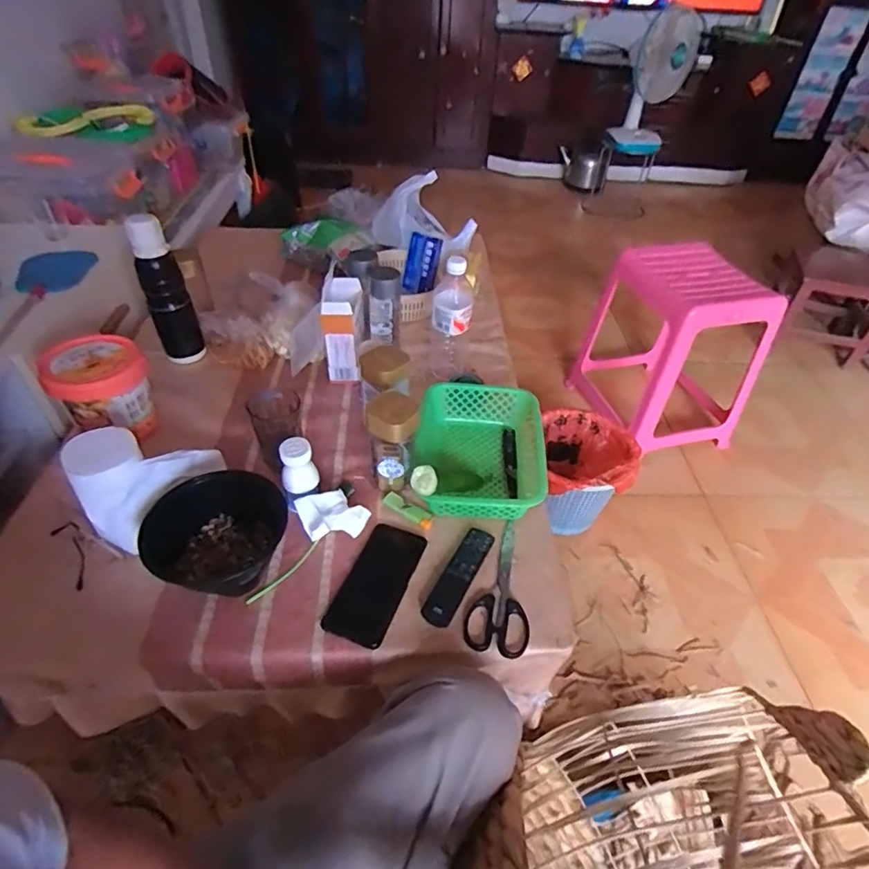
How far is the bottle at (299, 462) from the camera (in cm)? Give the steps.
Edge pixels: (288, 438), (305, 494)
True span parallel to the image plane ≈ 7.8 cm
Span in the image = √((305 - 288)² + (494 - 438)²) = 59 px
Focal length ≈ 530 px
Distance = focal length × true span / span in the image = 530 × 7.8 / 59 = 70.1 cm
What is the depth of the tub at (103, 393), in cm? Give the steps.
Edge pixels: (41, 386), (150, 386)
True span parallel to the image plane ≈ 16.6 cm
Span in the image = 150 - 41 = 109 px
Distance = focal length × true span / span in the image = 530 × 16.6 / 109 = 80.7 cm
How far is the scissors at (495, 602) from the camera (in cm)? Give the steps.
Edge pixels: (504, 526), (523, 654)
True span parallel to the image plane ≈ 16.5 cm
Span in the image = √((523 - 504)² + (654 - 526)²) = 129 px
Distance = focal length × true span / span in the image = 530 × 16.5 / 129 = 67.8 cm
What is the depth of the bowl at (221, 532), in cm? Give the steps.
Edge pixels: (137, 533), (284, 532)
True span parallel to the image plane ≈ 18.7 cm
Span in the image = √((284 - 137)² + (533 - 532)²) = 147 px
Distance = focal length × true span / span in the image = 530 × 18.7 / 147 = 67.4 cm
